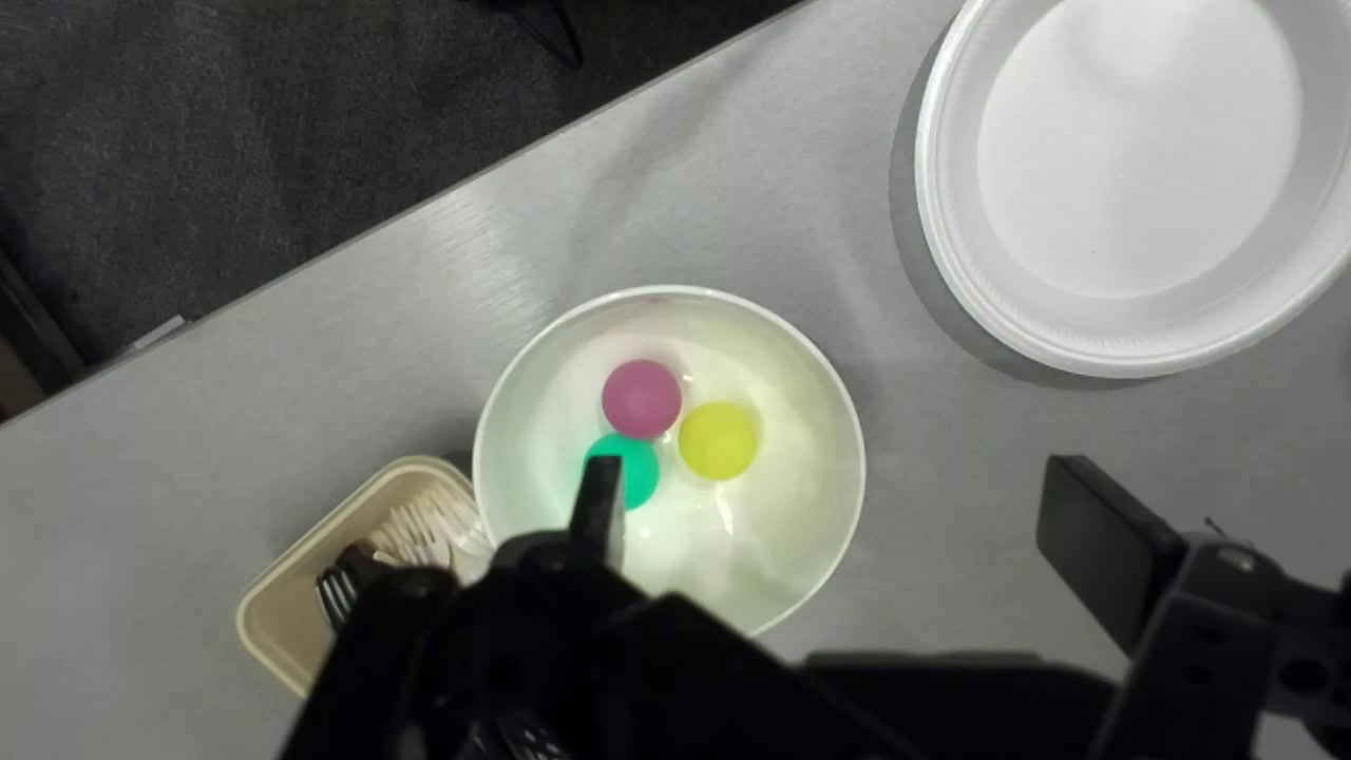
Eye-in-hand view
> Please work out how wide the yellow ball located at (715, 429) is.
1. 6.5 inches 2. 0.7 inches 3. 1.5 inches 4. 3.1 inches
3
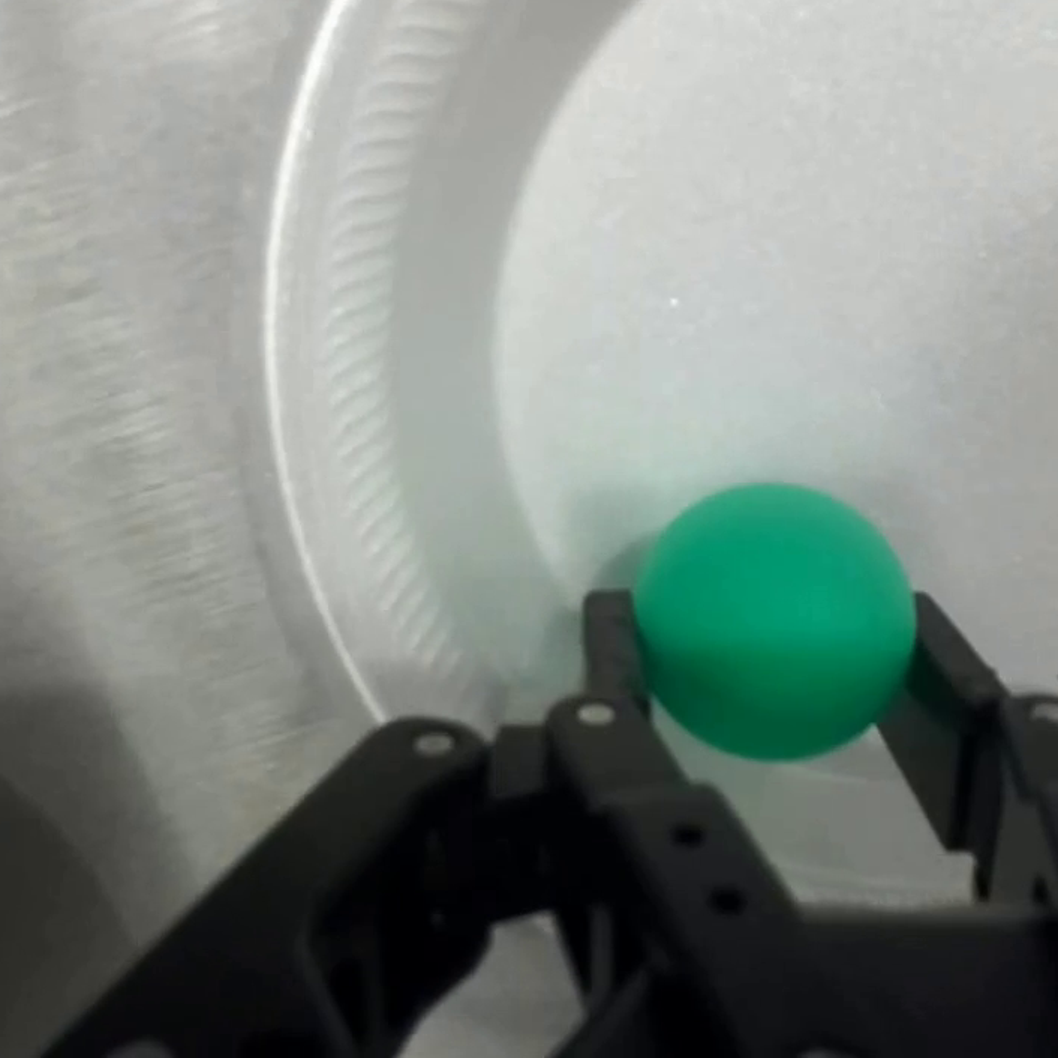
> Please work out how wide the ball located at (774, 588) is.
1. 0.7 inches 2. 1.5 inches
2
